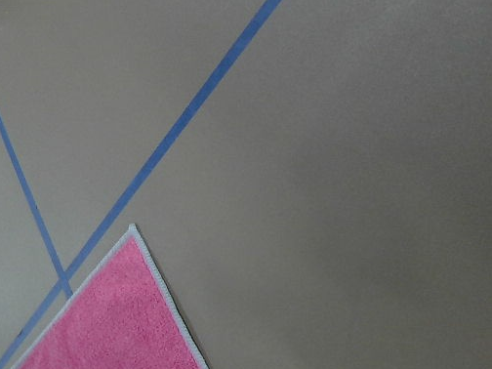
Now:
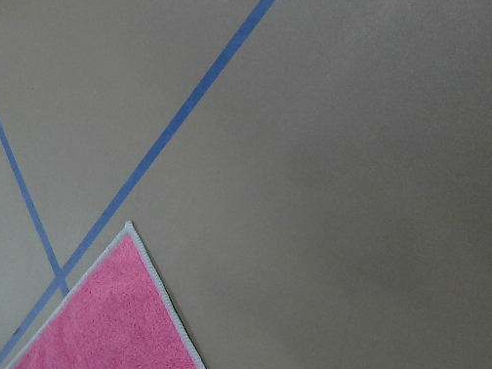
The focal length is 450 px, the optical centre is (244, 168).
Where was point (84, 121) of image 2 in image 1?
[87, 124]
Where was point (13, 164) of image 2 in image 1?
[16, 166]
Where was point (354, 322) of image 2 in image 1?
[358, 325]
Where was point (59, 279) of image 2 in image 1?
[62, 281]
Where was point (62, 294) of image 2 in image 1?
[66, 296]
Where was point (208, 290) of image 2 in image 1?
[212, 292]
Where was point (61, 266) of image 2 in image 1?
[65, 269]
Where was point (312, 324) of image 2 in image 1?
[316, 327]
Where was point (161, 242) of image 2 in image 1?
[165, 245]
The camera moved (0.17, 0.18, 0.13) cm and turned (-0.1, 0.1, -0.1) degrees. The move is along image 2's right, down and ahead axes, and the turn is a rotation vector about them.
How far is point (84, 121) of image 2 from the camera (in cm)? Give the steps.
Match in image 1: (87, 124)
Lens distortion: small
Corrected for the turn = (87, 124) rotated by (0.1, -0.1, 0.1) degrees = (86, 123)
Shift in x = 86 - 84 = 2 px, too small to triangulate
Depth by eye ≈ 41.1 cm
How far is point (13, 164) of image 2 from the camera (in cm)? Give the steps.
Match in image 1: (16, 166)
Lens distortion: small
Corrected for the turn = (16, 166) rotated by (0.1, -0.1, 0.1) degrees = (15, 165)
Shift in x = 15 - 13 = 2 px, too small to triangulate
Depth by eye ≈ 48.5 cm
